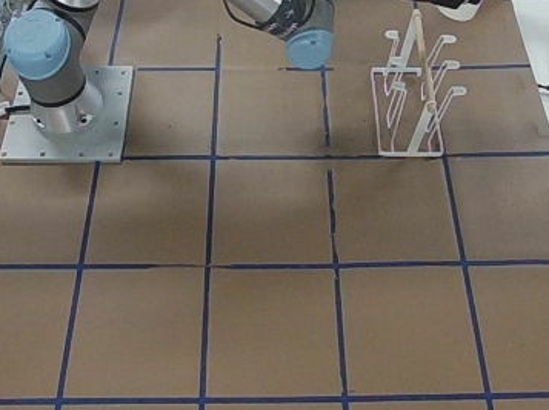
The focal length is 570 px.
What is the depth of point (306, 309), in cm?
102.1
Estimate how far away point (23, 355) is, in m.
0.982
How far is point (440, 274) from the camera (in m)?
1.051
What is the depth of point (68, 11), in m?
1.085
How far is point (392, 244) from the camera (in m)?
1.078
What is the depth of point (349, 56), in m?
1.315
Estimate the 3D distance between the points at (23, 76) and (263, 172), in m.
0.490
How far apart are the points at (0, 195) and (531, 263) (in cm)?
103.6
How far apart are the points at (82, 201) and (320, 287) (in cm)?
49.9
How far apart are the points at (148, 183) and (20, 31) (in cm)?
36.6
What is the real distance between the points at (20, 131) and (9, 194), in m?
0.143
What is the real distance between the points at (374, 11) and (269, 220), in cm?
62.2
